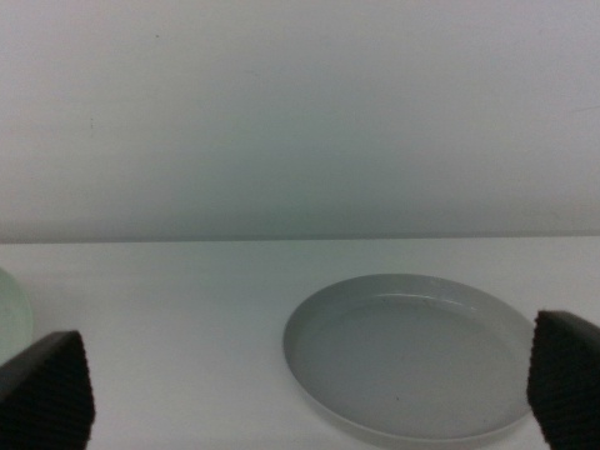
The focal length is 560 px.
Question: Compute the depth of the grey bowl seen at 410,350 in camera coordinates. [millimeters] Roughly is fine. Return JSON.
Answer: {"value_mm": 445}

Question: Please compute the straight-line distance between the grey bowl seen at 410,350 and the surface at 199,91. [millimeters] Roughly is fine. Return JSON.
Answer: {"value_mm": 346}

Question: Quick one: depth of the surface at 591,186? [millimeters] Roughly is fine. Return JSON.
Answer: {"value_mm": 662}

